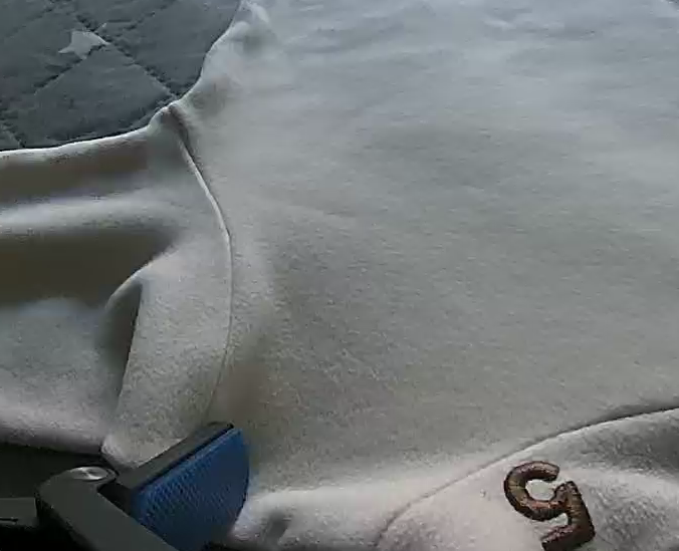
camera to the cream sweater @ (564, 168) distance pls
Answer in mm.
211mm
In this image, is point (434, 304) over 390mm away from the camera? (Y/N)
N
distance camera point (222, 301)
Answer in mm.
175mm
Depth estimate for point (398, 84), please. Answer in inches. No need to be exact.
10in
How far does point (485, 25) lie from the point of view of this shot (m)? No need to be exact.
0.26m
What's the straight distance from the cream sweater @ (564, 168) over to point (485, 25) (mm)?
82mm
